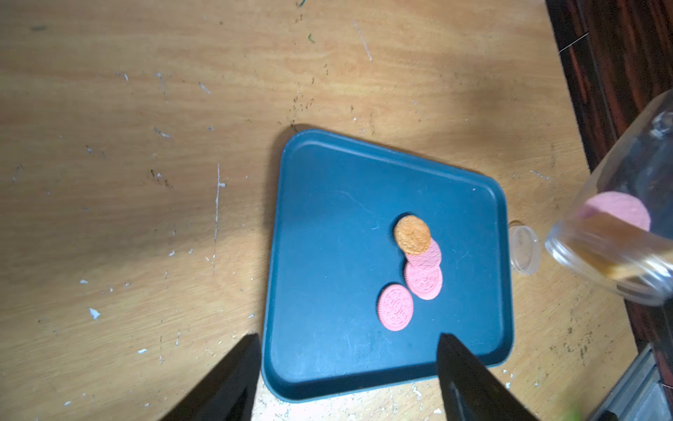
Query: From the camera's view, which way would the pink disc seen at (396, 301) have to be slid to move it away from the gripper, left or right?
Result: right
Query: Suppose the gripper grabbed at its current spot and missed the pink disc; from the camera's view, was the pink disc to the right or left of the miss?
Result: right
